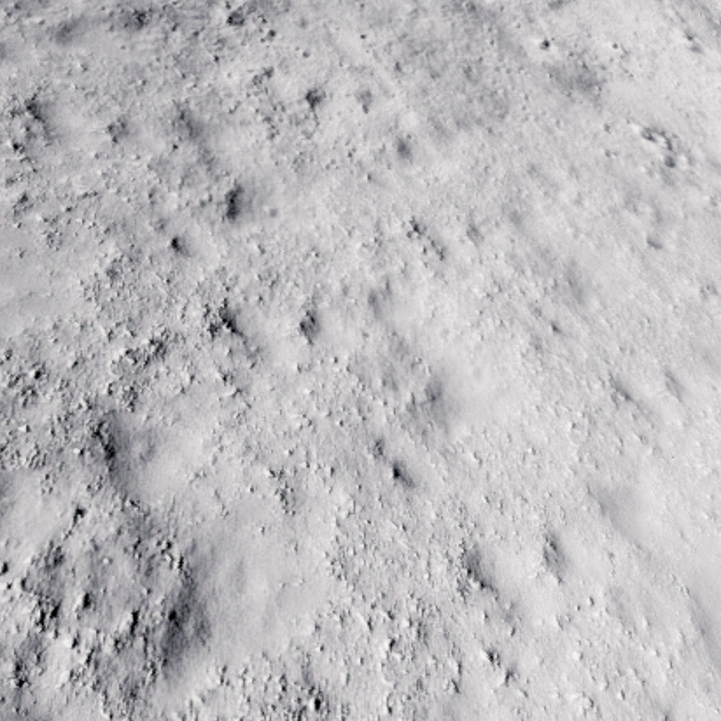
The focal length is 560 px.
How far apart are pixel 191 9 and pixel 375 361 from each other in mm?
8604

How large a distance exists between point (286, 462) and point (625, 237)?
896cm

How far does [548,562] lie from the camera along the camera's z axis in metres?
6.38

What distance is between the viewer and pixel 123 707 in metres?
4.26

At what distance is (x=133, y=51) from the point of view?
9.67 metres

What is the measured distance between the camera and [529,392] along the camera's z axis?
26.3 feet

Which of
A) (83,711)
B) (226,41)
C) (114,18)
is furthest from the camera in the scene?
(226,41)

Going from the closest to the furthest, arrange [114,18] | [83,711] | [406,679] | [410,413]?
[83,711] < [406,679] < [410,413] < [114,18]

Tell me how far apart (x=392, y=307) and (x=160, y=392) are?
364cm

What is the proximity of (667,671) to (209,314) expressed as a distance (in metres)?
6.64

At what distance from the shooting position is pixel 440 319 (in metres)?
8.47

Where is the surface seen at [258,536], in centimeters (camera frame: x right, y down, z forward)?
(-101, 176, 548)

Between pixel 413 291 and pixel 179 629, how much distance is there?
18.8ft

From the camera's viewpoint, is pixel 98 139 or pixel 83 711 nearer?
pixel 83 711

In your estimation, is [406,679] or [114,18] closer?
[406,679]

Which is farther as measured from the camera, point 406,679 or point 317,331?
point 317,331

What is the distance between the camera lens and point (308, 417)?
6573mm

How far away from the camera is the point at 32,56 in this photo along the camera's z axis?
8.50 meters

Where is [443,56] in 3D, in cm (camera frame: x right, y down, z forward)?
(211, -761, 1454)

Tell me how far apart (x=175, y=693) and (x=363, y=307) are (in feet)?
17.2

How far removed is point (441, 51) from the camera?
48.2 ft

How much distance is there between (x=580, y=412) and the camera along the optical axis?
8.05m

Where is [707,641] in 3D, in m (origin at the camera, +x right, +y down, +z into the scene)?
(4.03, 3.27, 6.28)
